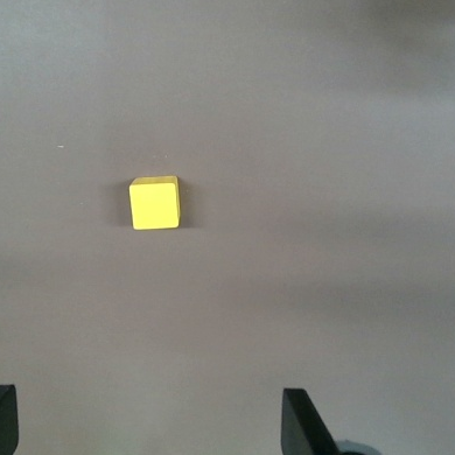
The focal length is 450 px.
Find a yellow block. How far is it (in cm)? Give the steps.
Position in the image: (153, 195)
Edges: (153, 178), (156, 228)
Span in pixels = √((156 - 153)² + (228 - 178)²) = 50 px
True span ≈ 5.4 cm
Distance = focal length · true span / span in pixels = 450 · 5.4 / 50 = 48.6 cm
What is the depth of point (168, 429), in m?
0.626
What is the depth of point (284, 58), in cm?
48.2
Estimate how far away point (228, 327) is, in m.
0.577
